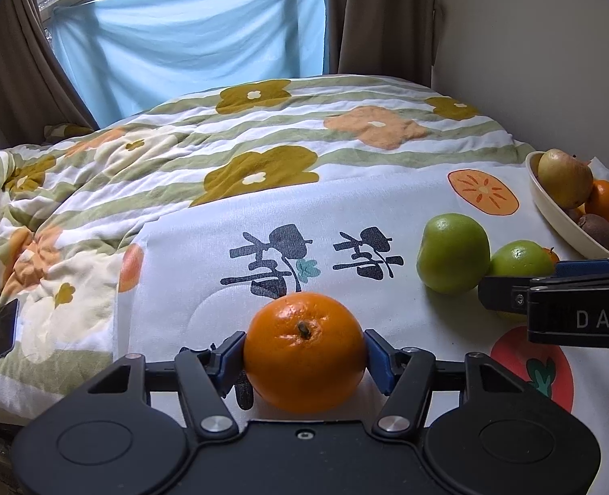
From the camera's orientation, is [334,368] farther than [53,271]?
No

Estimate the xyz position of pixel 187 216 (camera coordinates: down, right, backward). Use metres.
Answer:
(-0.030, -0.105, -0.257)

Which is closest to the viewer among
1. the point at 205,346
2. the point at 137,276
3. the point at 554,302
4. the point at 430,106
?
the point at 554,302

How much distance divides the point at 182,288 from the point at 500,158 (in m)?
0.834

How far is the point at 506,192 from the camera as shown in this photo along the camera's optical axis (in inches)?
10.93

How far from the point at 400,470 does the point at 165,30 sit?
1.547m

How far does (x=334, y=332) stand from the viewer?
0.396ft

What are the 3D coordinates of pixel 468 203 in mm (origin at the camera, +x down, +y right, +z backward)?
(-46, 161, -263)

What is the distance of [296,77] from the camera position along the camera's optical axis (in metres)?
1.361

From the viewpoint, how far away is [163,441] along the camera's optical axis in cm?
4.9

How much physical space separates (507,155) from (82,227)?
1.117 meters

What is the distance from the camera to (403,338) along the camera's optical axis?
0.563 feet

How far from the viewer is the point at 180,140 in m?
0.797

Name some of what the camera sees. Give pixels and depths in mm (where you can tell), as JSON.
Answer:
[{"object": "dark phone", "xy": [5, 331]}, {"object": "large orange", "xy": [307, 332], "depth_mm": 119}, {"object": "white printed cloth", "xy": [190, 272], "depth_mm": 212}]

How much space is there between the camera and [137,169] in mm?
688

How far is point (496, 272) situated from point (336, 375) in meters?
0.126

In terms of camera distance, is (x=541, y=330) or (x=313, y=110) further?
(x=313, y=110)

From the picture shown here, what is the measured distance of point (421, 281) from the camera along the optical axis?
0.658 feet
